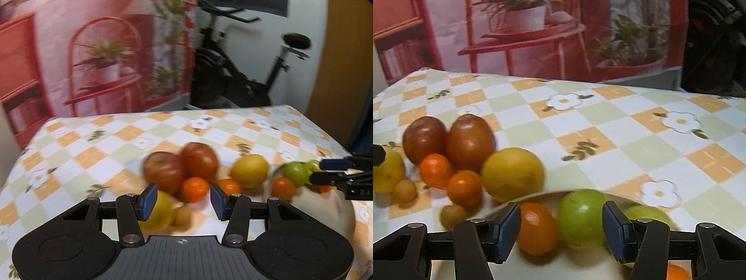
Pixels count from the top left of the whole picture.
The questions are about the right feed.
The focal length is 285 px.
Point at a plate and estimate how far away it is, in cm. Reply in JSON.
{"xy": [536, 271], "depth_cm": 20.5}
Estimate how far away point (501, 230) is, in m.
0.10
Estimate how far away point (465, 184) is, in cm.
26.2
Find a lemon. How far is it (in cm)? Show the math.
Position in the image: (514, 174)
Opposite edges: (482, 182), (543, 164)
Apparent span = sqrt((543 - 482)^2 + (182 - 164)^2) = 64 px
Physical span ≈ 5.9 cm
Depth = focal length * physical span / apparent span = 285 * 5.9 / 64 = 26.3 cm
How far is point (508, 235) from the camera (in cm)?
10.8
